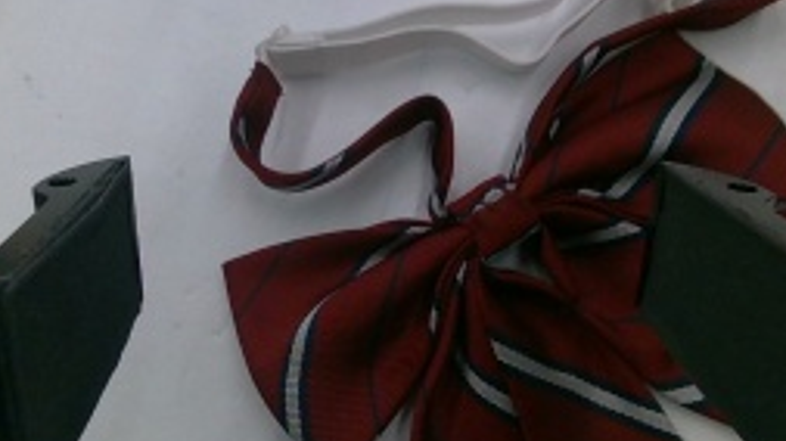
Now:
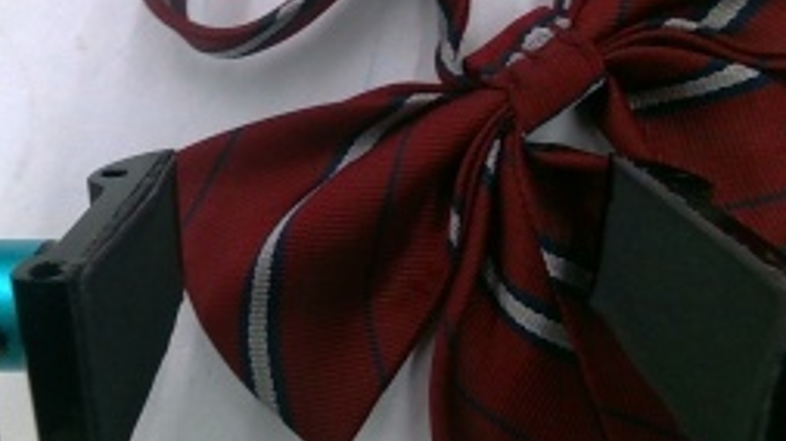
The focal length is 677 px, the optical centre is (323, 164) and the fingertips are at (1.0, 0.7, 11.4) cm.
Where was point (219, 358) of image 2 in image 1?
[263, 404]
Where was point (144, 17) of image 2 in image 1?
[229, 159]
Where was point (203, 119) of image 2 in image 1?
[264, 234]
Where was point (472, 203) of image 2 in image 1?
[446, 305]
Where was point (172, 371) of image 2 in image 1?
[221, 415]
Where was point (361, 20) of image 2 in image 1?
[381, 175]
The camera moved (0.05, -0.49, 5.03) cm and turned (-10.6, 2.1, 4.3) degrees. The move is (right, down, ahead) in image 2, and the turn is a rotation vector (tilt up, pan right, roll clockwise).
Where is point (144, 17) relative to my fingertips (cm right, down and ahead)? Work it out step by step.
Same point in image 1: (229, 159)
Lens distortion: small
Corrected for the turn = (229, 159) rotated by (10.6, -2.1, -4.3) degrees = (197, 40)
Shift in x = 197 - 144 = 53 px
Pixels from centre = 197 - 323 = -126 px
Depth = (focal length × move right - pixels from centre × move ahead) / shift = (677 × 0.05 - (-126) × 5.03) / 53 = (33.85 - (-633.78)) / 53 = 667.63 / 53 = 12.6 cm
Right of the camera = (x - centre x) × depth / focal length = (144 - 323) × 12.6 / 677 = -3.3 cm
Down from the camera = (y - centre y) × depth / focal length = (17 - 164) × 12.6 / 677 = -2.7 cm
From the fingertips = (right, down, depth) - fingertips = (-3.3, -2.7, 12.6) - (1.0, 0.7, 11.4) = (-4.3, -3.4, 1.2) cm
Would closing now pinch that exact spot? no
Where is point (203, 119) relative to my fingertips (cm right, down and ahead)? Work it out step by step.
Same point in image 1: (264, 234)
Lens distortion: small
Corrected for the turn = (264, 234) rotated by (10.6, -2.1, -4.3) degrees = (240, 114)
Shift in x = 240 - 203 = 37 px
Pixels from centre = 240 - 323 = -83 px
Depth = (focal length × move right - pixels from centre × move ahead) / shift = (677 × 0.05 - (-83) × 5.03) / 37 = (33.85 - (-417.49)) / 37 = 451.34 / 37 = 12.2 cm
Right of the camera = (x - centre x) × depth / focal length = (203 - 323) × 12.2 / 677 = -2.2 cm
Down from the camera = (y - centre y) × depth / focal length = (119 - 164) × 12.2 / 677 = -0.8 cm
From the fingertips = (right, down, depth) - fingertips = (-2.2, -0.8, 12.2) - (1.0, 0.7, 11.4) = (-3.2, -1.5, 0.8) cm
Would closing now pinch that exact spot? maybe
